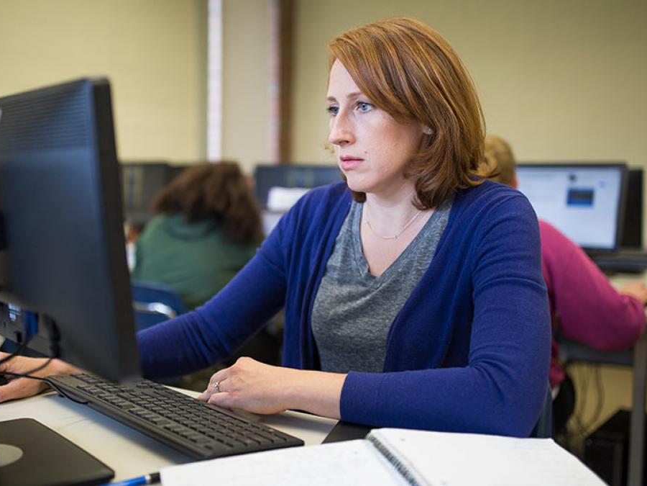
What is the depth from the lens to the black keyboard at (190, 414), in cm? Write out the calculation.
Opposite edges: (45, 381), (303, 443)
Actual size across the line of sight ≈ 33.4 cm
Apparent size = √((303 − 45)² + (443 − 381)²) = 265 px
Focal length ≈ 760 px
Distance from the camera = focal length × actual size ÷ apparent size = 760 × 33.4 ÷ 265 = 95.8 cm
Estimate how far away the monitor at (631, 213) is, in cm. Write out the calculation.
Opposite edges: (637, 167), (631, 249)
Actual size across the line of sight ≈ 35.4 cm
Apparent size = √((637 − 631)² + (249 − 167)²) = 82 px
Distance from the camera = focal length × actual size ÷ apparent size = 760 × 35.4 ÷ 82 = 328.1 cm
